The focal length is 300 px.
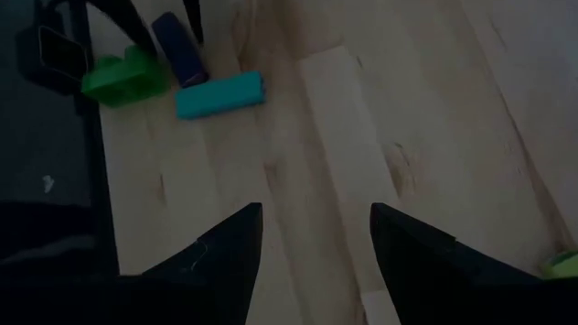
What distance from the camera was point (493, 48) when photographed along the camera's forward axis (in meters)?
0.218

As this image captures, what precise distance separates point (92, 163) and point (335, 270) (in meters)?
0.242

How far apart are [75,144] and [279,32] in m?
0.223

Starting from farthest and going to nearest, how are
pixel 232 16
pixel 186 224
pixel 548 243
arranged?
pixel 232 16
pixel 186 224
pixel 548 243

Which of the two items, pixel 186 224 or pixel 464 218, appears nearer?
pixel 464 218

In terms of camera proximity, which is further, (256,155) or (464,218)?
(256,155)

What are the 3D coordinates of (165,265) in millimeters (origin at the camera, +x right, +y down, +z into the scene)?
(-26, 22, 62)

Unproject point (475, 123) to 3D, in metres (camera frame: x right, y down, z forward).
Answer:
(0.135, -0.028, 0.212)

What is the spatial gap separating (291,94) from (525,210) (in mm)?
187

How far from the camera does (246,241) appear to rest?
0.081 metres

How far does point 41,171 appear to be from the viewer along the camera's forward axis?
0.954ft

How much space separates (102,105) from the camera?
0.290m

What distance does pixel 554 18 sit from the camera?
0.212 metres

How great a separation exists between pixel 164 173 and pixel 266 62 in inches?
5.22

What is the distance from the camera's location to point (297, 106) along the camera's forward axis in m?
0.244

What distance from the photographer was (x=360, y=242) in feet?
0.709

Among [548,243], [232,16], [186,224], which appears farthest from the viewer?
[232,16]

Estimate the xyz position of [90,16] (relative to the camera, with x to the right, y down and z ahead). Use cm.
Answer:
(-21.2, -15.5, 31.4)

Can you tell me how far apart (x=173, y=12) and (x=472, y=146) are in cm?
29.1

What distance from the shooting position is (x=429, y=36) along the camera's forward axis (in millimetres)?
230

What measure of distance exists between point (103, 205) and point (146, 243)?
0.058 meters

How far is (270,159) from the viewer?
24.2 cm

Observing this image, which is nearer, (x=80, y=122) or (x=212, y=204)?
(x=212, y=204)
